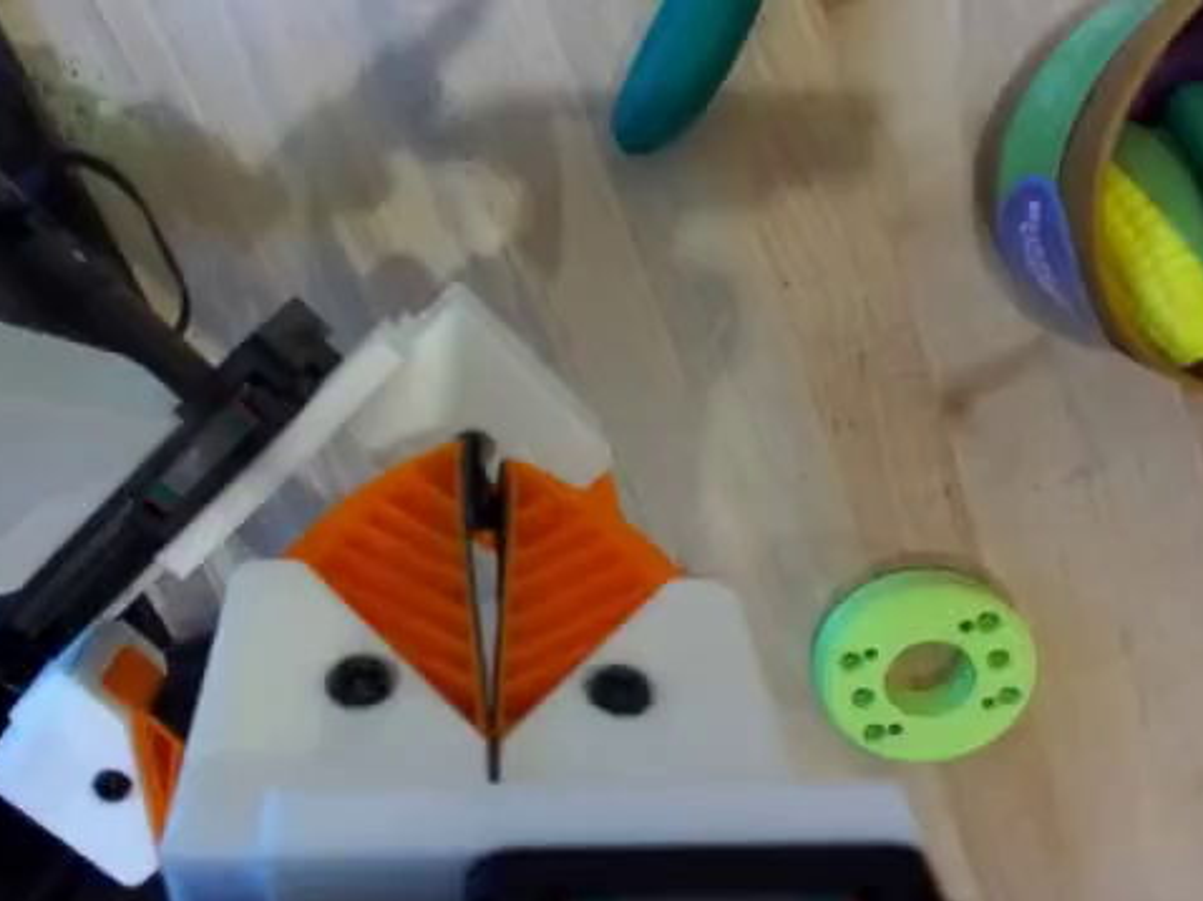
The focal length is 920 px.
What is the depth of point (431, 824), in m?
0.106
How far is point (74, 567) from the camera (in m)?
0.204
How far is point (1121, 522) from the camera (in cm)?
38.5
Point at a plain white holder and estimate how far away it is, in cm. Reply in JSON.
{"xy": [446, 366], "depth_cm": 20.4}
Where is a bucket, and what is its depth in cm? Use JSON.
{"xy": [1033, 154], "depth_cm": 29.2}
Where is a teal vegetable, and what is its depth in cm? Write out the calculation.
Pixel: (690, 61)
Edges: (637, 51), (717, 88)
Size in the image = √((717 - 637)² + (88 - 51)²) = 88 px
Actual size ≈ 3.0 cm
Depth = focal length × actual size / size in the image = 920 × 3.0 / 88 = 31.4 cm
